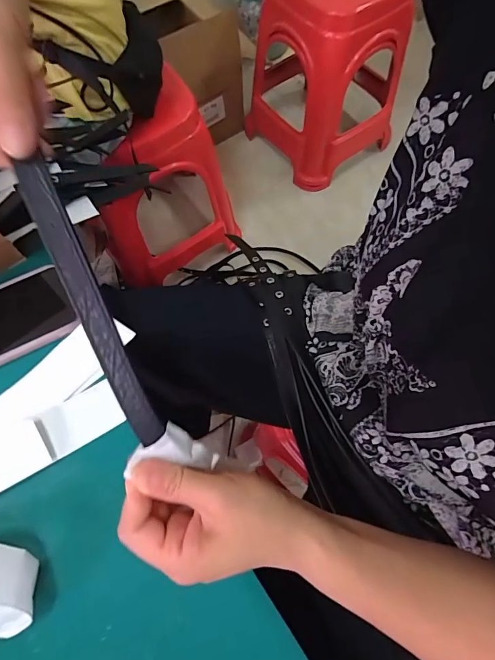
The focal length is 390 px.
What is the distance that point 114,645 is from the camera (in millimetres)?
302

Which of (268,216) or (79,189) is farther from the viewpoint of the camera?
(268,216)

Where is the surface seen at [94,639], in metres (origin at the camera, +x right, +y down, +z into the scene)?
(-0.117, 0.237, 0.302)

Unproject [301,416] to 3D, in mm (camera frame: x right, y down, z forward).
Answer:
(63, 100, 458)

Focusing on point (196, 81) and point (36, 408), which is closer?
point (36, 408)

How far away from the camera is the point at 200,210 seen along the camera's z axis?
4.176ft

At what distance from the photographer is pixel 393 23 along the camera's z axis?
3.339 feet

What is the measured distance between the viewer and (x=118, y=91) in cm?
72.8

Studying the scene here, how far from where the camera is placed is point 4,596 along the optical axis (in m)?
0.277

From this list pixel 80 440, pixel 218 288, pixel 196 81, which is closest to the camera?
pixel 80 440

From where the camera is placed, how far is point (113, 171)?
0.510m

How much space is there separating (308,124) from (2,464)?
1.165 metres

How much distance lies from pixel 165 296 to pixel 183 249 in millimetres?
609

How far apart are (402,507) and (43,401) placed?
0.381 m

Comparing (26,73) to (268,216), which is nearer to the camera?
(26,73)

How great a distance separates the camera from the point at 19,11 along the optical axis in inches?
7.26

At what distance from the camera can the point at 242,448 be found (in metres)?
0.779

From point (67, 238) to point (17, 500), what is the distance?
24.9 cm

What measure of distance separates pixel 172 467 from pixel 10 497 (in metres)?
0.195

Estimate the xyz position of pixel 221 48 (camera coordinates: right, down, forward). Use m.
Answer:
(-0.078, -0.841, 1.174)

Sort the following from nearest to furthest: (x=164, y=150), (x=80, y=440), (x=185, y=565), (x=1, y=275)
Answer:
(x=185, y=565) → (x=80, y=440) → (x=1, y=275) → (x=164, y=150)

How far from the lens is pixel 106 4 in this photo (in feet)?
2.074

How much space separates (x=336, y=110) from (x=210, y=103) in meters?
0.437
